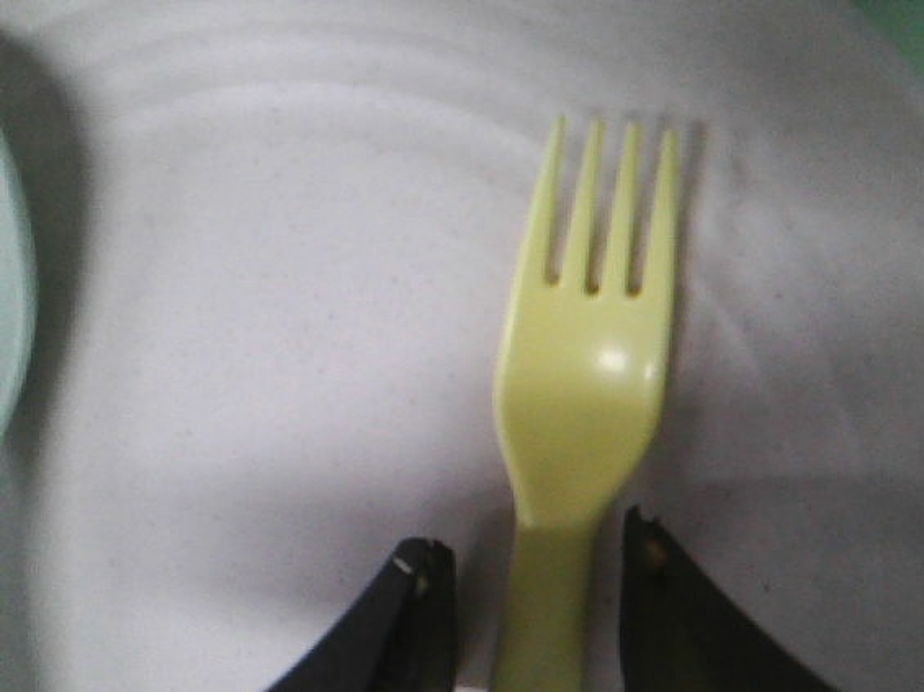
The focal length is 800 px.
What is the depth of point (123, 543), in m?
0.14
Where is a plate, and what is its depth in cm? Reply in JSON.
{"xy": [303, 175], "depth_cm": 13.0}
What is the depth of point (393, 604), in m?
0.09
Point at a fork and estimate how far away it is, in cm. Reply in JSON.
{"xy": [579, 380], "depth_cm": 12.1}
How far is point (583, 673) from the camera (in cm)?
12.9
